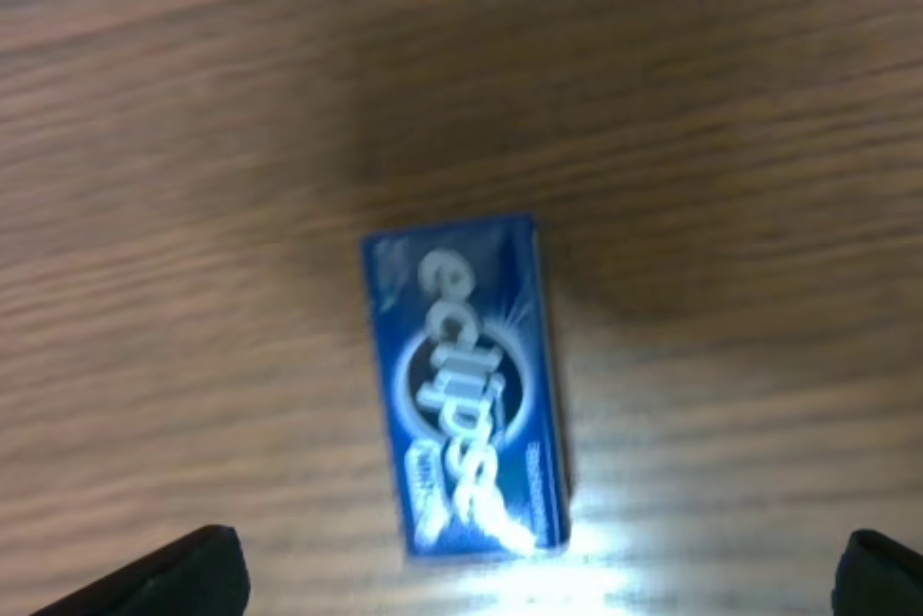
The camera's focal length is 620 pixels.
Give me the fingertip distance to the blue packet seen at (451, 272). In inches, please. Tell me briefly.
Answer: Close to 2.5 inches.
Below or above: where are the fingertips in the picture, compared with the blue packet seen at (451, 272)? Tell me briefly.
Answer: In the picture, the fingertips are below the blue packet seen at (451, 272).
